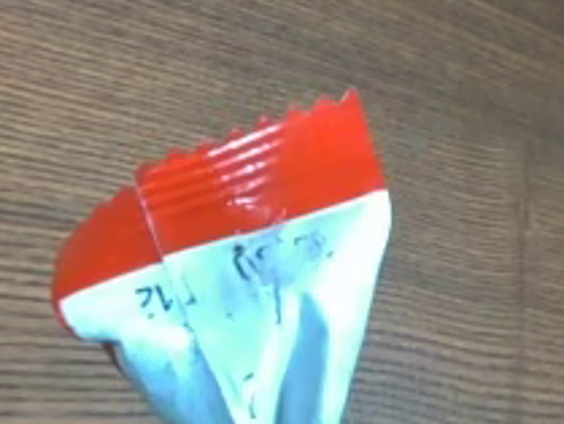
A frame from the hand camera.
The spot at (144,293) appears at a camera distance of 7.8 cm.
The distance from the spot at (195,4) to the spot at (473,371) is 13.3 cm.
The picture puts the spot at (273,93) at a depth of 24.1 cm.
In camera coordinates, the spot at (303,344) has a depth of 7.9 cm.
